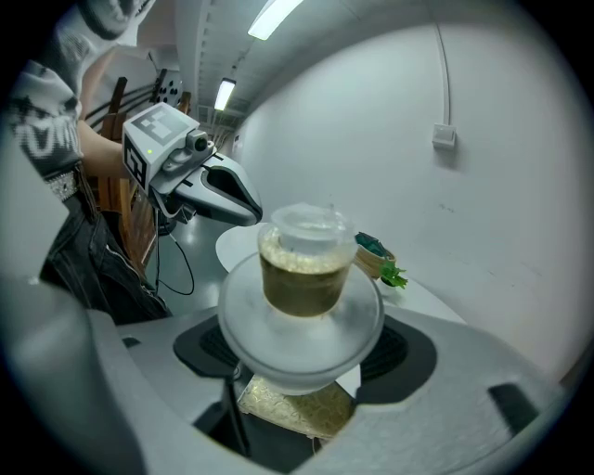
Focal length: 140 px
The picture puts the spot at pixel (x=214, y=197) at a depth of fifteen centimetres.
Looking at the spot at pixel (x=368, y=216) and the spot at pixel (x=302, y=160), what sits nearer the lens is the spot at pixel (x=368, y=216).
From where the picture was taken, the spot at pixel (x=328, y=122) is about eighty-one centimetres away.
